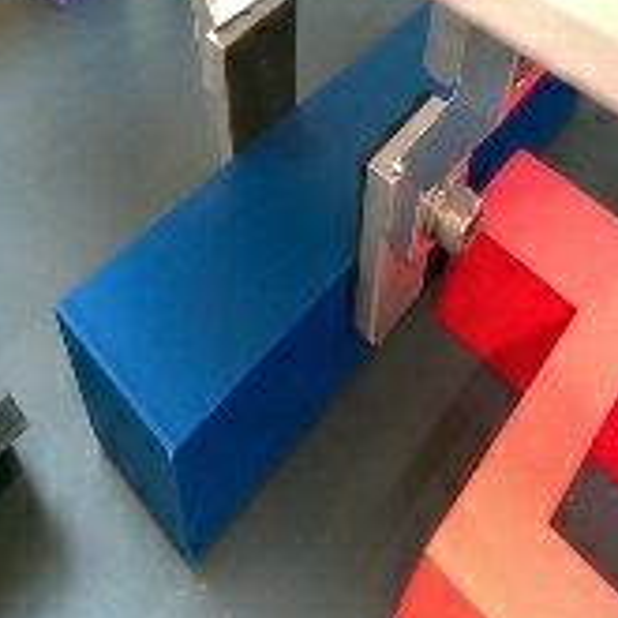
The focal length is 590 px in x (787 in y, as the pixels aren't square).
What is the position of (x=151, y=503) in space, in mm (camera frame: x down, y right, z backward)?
(33, -35, -128)

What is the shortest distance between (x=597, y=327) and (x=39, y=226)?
158 millimetres

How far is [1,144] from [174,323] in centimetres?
12.1

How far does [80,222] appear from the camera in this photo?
18.1 centimetres

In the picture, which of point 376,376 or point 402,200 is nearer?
point 402,200

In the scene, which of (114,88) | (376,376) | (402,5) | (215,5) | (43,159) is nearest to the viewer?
(215,5)

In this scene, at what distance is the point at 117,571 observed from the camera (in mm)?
130

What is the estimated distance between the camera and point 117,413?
0.114 m

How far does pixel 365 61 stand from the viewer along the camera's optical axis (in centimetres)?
16.4

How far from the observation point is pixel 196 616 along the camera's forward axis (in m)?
0.126

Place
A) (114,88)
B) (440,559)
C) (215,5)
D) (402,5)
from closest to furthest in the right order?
(440,559) < (215,5) < (114,88) < (402,5)

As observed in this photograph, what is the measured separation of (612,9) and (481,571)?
0.250 feet

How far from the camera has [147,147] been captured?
0.659 ft

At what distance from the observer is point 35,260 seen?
17.3 cm

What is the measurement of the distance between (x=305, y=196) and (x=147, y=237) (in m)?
0.036

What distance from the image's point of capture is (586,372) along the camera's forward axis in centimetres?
13.1

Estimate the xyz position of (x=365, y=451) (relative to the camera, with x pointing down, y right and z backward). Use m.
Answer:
(0.028, 0.014, -0.150)

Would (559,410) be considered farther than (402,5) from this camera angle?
No

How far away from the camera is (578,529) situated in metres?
0.144

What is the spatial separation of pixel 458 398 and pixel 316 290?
6.0cm

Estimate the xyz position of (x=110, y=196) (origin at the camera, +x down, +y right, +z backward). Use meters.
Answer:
(-0.027, -0.064, -0.188)

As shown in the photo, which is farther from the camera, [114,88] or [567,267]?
[114,88]

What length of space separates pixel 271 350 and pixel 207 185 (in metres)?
0.039
